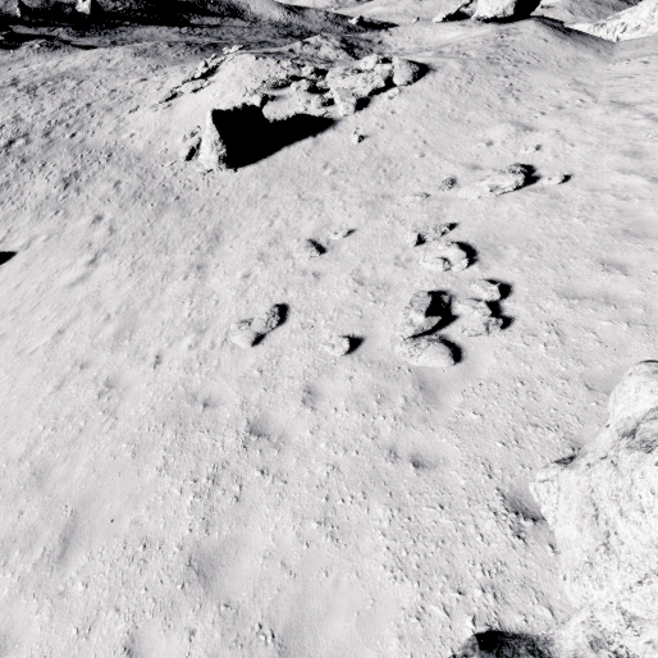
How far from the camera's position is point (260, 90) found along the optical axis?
21695 millimetres

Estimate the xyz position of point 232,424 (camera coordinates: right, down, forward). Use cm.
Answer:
(-170, 169, 734)

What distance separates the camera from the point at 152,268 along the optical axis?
13.2m

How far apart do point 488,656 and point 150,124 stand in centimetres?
2709

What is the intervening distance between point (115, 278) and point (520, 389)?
12.3 meters

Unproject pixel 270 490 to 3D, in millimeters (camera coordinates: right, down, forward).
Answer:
(-849, 2391, 6066)

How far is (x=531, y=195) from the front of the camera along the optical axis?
10.3m

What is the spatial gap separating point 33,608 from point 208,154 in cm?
1608

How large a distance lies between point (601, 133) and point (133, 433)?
14.6 m

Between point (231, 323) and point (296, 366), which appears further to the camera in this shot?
point (231, 323)

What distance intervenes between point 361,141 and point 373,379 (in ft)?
41.3

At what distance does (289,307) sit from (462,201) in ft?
18.5

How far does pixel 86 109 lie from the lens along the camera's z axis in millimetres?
27870

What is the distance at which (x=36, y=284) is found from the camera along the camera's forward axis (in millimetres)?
14288

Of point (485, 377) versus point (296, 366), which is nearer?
point (485, 377)

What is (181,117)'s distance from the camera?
2278 cm

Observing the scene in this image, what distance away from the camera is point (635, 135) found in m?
11.1

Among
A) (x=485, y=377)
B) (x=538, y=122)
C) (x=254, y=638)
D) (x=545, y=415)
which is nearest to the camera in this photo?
(x=254, y=638)

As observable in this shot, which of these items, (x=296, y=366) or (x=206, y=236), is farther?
(x=206, y=236)

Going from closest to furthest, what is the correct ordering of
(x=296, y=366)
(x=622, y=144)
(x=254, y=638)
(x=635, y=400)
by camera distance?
(x=635, y=400) → (x=254, y=638) → (x=296, y=366) → (x=622, y=144)

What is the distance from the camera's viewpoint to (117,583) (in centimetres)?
570

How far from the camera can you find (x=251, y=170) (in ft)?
56.9

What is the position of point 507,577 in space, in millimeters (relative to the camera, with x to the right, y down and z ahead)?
(1933, 2688, 4319)
